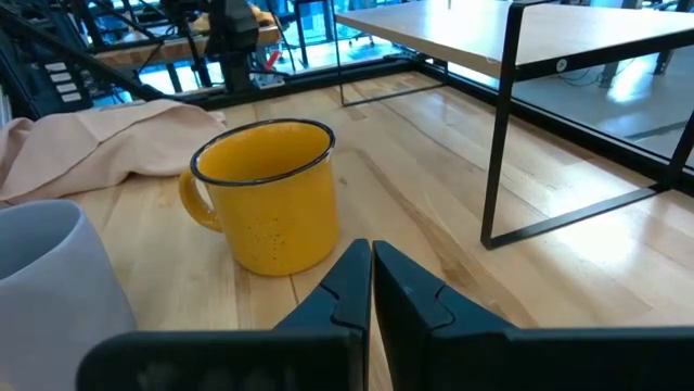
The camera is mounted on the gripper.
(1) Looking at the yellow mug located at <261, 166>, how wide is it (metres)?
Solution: 0.130 m
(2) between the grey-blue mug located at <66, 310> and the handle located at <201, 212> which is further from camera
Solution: The handle
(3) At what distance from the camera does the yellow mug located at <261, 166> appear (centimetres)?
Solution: 32.4 cm
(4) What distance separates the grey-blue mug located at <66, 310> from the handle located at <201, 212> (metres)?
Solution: 0.119 m
